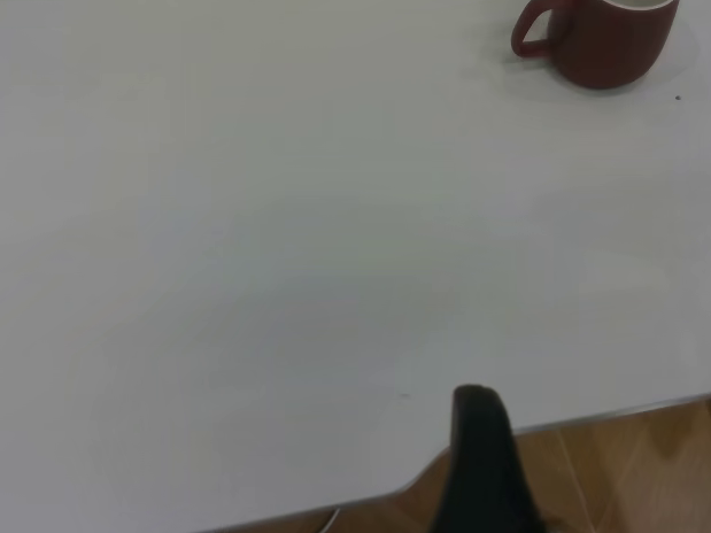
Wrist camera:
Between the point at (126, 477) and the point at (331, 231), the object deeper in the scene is the point at (331, 231).
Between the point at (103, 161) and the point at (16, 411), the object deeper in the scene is the point at (103, 161).
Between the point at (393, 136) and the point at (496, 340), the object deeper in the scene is the point at (393, 136).
